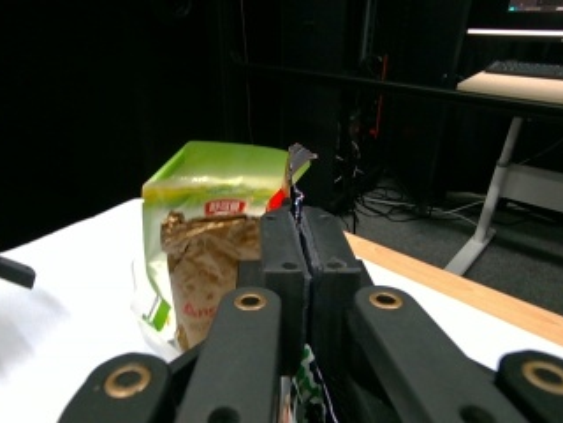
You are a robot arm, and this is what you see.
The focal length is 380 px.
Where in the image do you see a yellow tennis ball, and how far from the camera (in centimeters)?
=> I can't see the yellow tennis ball here.
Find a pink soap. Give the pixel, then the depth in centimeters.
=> I don't see the pink soap anywhere in the frame.
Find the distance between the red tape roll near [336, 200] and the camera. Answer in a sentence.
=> The camera can't see the red tape roll from here.
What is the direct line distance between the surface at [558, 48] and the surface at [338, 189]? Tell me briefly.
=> Approximately 100 cm.
